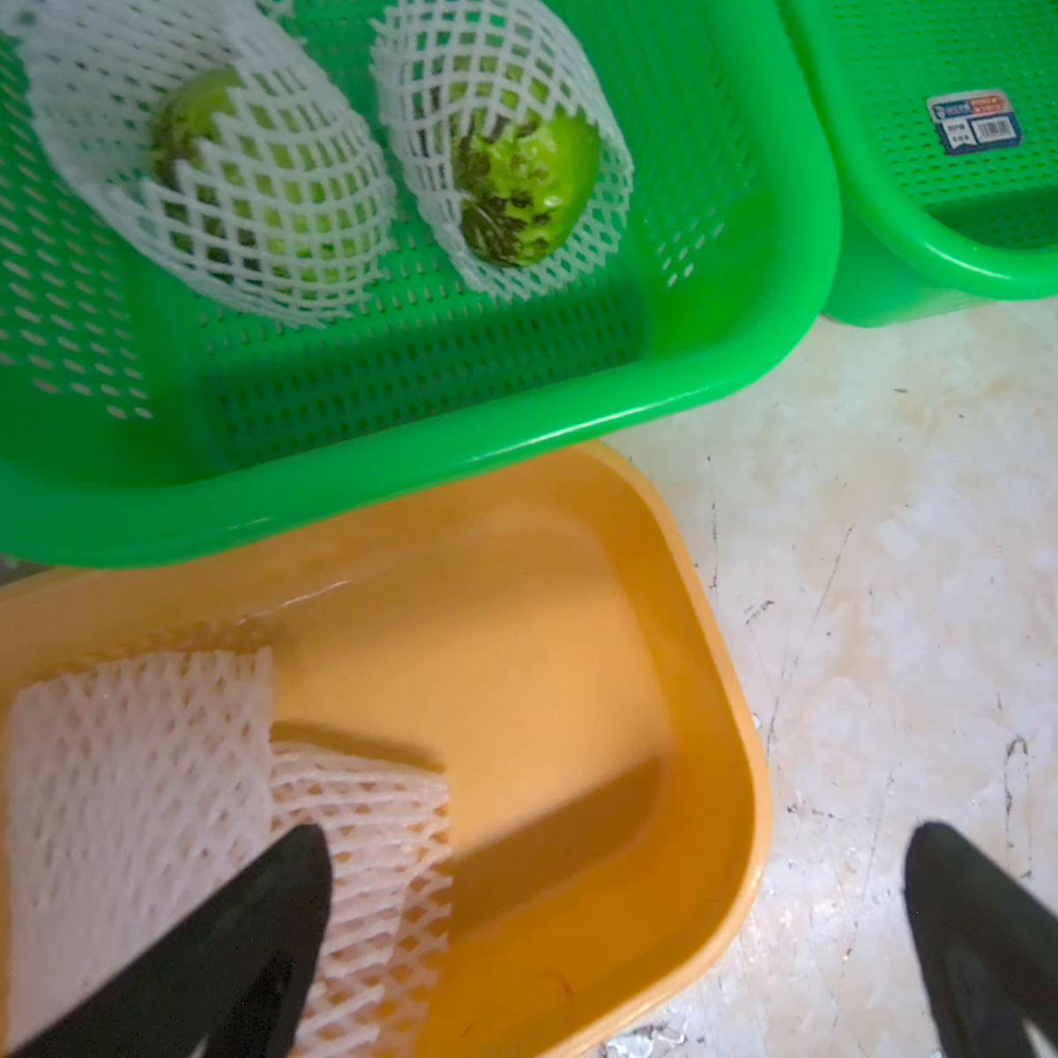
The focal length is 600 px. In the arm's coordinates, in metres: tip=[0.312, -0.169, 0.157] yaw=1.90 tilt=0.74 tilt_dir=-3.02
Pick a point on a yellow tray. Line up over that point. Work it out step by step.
Yellow tray: pixel (492, 629)
Where the gripper would land: (546, 758)
Offset right in the image: about -0.023 m
Offset up in the image: about 0.045 m
Image right, in the arm's axes = (cos(yaw), sin(yaw)) = (cos(1.90), sin(1.90)) = (-0.323, 0.946)
Image up, in the arm's axes = (-sin(yaw), cos(yaw)) = (-0.946, -0.323)
Move = offset right * image right + offset up * image up = -0.023 * (-0.323, 0.946) + 0.045 * (-0.946, -0.323) = (-0.035, -0.036) m
Goal = tip + move = (0.312, -0.169) + (-0.035, -0.036) = (0.277, -0.205) m
Distance to move = sqrt((-0.035)^2 + (-0.036)^2) = 0.050 m
Lined up before the move (within 0.02 m)? 0.050 >= 0.02, so no
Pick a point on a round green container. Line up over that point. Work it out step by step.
Round green container: pixel (98, 420)
Where the gripper would land: (546, 758)
Offset right in the image: about -0.148 m
Offset up in the image: about 0.101 m
Image right, in the arm's axes = (cos(yaw), sin(yaw)) = (cos(1.90), sin(1.90)) = (-0.323, 0.946)
Image up, in the arm's axes = (-sin(yaw), cos(yaw)) = (-0.946, -0.323)
Move = offset right * image right + offset up * image up = -0.148 * (-0.323, 0.946) + 0.101 * (-0.946, -0.323) = (-0.048, -0.173) m
Goal = tip + move = (0.312, -0.169) + (-0.048, -0.173) = (0.264, -0.342) m
Distance to move = sqrt((-0.048)^2 + (-0.173)^2) = 0.180 m
Lined up before the move (within 0.02 m)? 0.180 >= 0.02, so no
